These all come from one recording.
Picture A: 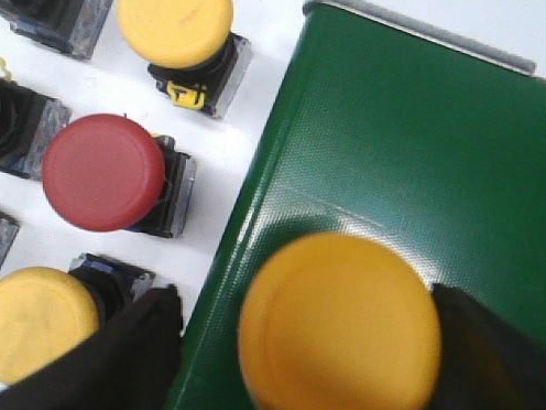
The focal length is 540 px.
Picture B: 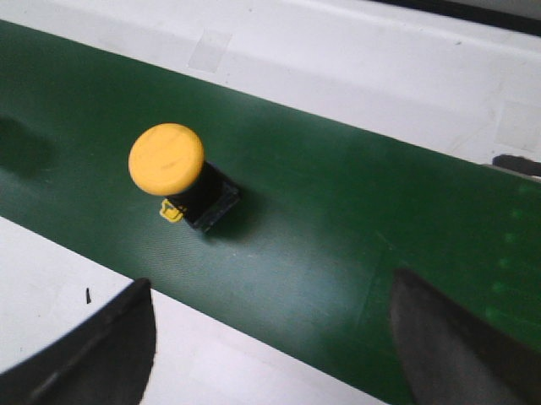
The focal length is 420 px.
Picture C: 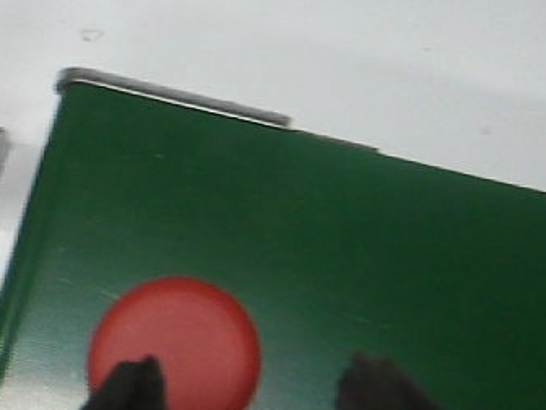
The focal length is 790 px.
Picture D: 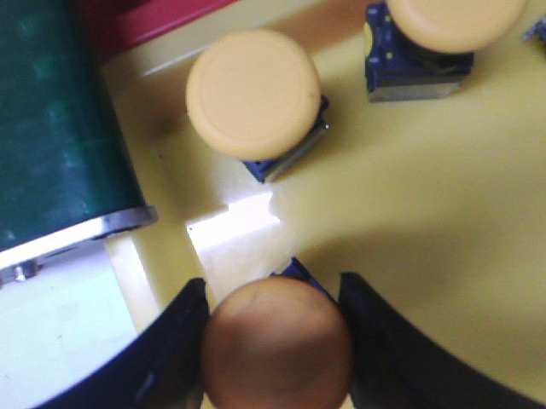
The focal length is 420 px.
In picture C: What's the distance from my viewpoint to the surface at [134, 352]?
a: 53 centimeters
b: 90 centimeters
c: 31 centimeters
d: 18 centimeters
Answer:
d
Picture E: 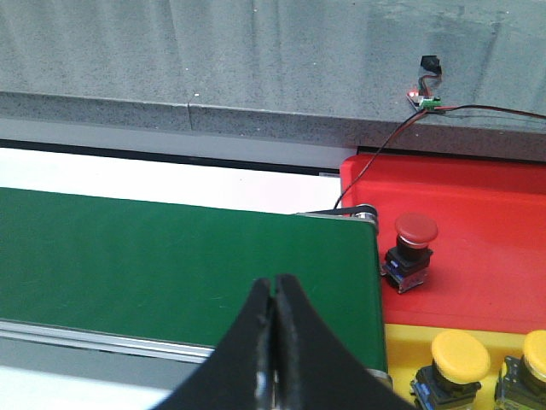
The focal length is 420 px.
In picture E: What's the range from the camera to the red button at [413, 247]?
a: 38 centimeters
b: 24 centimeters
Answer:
a
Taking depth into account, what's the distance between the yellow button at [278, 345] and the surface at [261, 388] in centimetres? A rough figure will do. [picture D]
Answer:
1 centimeter
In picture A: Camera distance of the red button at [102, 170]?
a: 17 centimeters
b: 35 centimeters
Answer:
a
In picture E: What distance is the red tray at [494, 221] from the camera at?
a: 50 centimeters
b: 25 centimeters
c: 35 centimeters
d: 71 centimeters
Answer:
a
